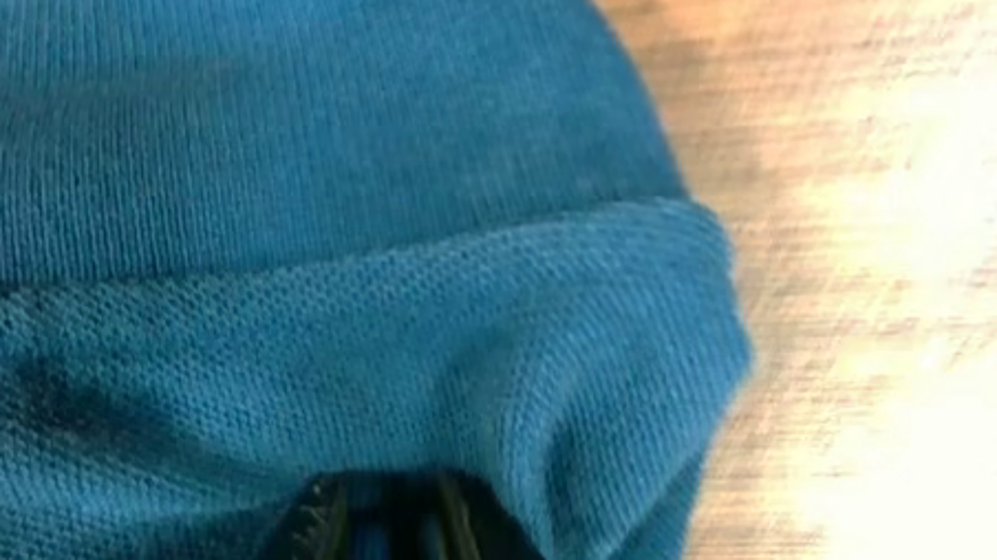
### Determine the left-right offset of the deep-blue garment @ (208, 221) from the fingertips. Answer in millimeters.
Left: 26 millimetres.

### Going 30 millimetres along the direction the fingers point: short of the deep-blue garment @ (208, 221) still? Write 1 for yes and 0 for no.
0

### Looking at the wrist feed, should the fingers be moved up or down to point at the deep-blue garment @ (208, 221)?
Up.

